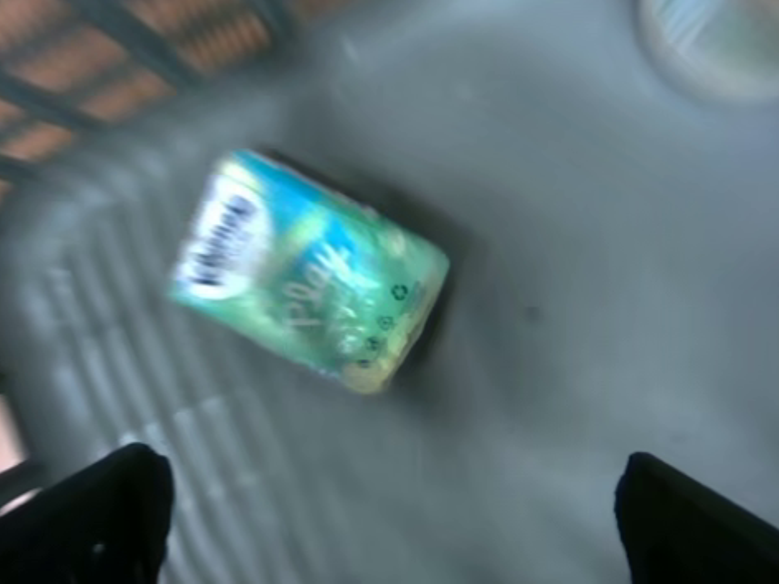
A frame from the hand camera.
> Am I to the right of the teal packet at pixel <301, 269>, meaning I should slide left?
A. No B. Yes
B
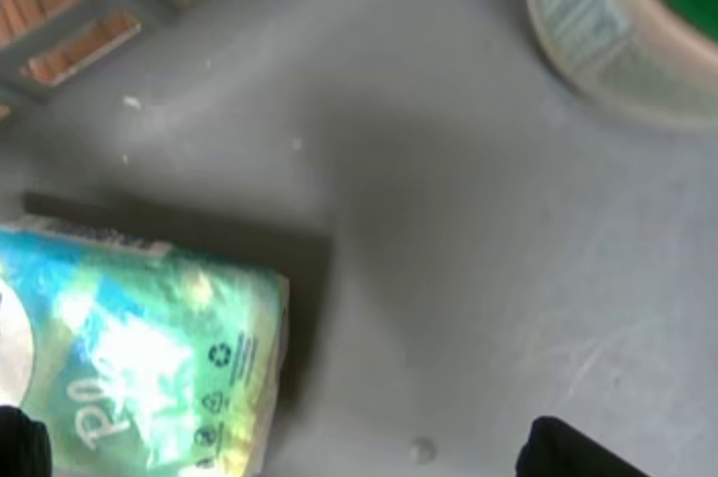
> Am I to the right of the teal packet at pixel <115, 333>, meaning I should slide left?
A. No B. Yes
B
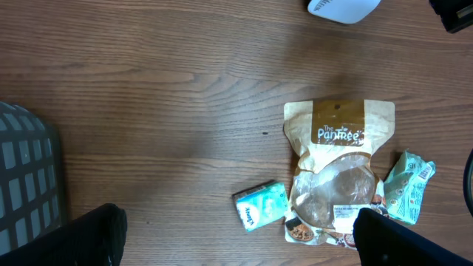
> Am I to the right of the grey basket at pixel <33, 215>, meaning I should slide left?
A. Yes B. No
A
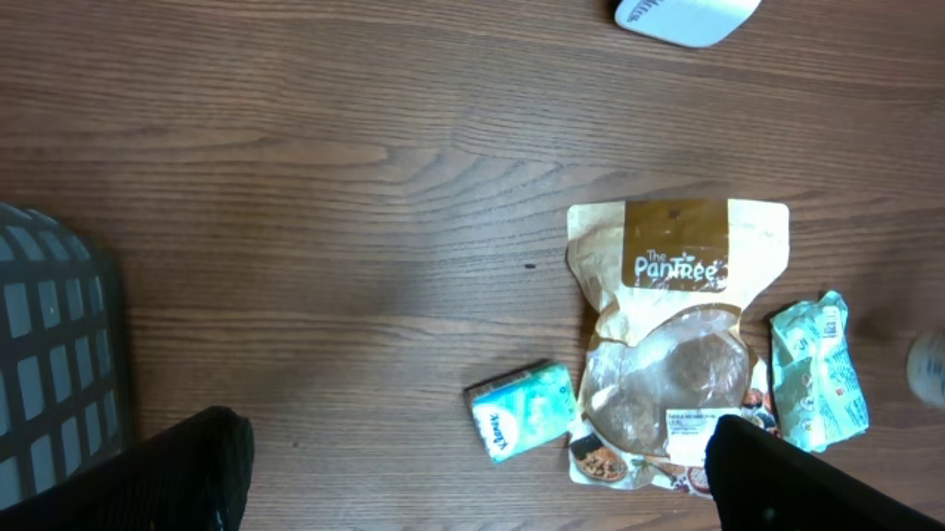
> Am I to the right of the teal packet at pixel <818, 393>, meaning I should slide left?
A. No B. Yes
A
